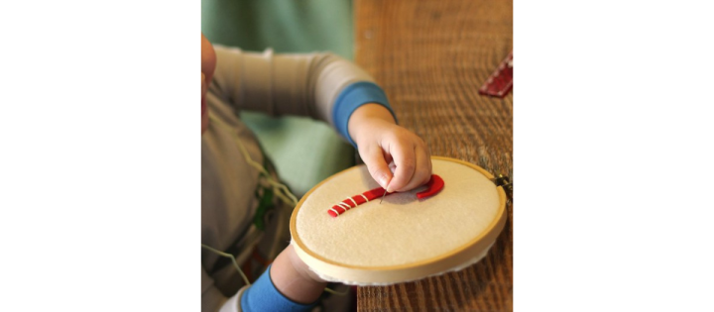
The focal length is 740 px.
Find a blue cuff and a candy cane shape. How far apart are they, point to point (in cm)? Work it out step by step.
Blue cuff: at (354, 102), depth ≈ 75.2 cm
Candy cane shape: at (380, 192), depth ≈ 59.7 cm
Difference in the image plane ≈ 8.6 cm
Depth difference = 75.2 - 59.7 = 15.5 cm
Distance = √(difference in the image plane² + depth difference²) = √(8.6² + 15.5²) = 17.7 cm
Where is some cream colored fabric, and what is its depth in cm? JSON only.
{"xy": [397, 219], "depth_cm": 56.1}
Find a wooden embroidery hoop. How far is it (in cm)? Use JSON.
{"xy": [405, 269], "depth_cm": 51.1}
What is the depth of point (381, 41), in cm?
95.3
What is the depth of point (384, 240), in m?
0.539
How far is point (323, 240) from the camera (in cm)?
55.1
